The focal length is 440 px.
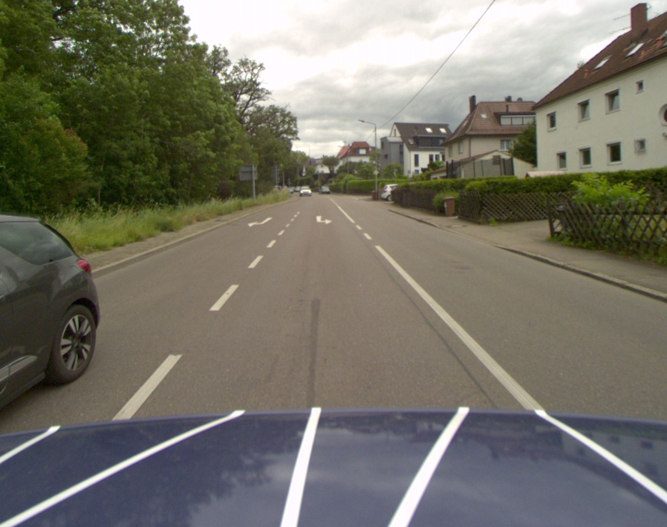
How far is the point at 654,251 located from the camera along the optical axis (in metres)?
7.97

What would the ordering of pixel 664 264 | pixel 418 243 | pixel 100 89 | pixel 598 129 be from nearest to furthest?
pixel 664 264
pixel 418 243
pixel 100 89
pixel 598 129

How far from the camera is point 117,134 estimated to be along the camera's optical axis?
883 inches

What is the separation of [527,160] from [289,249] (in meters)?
31.0

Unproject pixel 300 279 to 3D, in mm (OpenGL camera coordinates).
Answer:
(-615, -245, -7964)

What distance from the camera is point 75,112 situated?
21.8 m

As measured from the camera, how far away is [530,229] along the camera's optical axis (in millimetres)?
14684

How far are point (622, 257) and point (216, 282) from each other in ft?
25.5

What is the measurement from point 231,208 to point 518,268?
66.0 feet

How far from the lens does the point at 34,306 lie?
128 inches

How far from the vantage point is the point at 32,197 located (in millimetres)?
15064

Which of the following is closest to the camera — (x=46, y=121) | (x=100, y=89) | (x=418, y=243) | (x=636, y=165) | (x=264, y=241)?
(x=418, y=243)

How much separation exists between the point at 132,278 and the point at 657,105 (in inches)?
939

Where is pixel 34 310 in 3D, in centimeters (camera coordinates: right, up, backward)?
(-222, -33, -325)

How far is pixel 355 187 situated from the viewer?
70496 millimetres

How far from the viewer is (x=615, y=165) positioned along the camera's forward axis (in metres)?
23.7

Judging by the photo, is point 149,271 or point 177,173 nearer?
point 149,271

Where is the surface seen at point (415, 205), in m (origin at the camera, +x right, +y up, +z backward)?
(5.11, 3.73, -27.53)

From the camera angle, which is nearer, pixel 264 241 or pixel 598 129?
pixel 264 241

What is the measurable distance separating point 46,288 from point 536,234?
1305 cm

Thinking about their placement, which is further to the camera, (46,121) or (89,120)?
(89,120)

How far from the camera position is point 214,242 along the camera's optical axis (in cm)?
1399

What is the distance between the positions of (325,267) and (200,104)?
22.0 meters
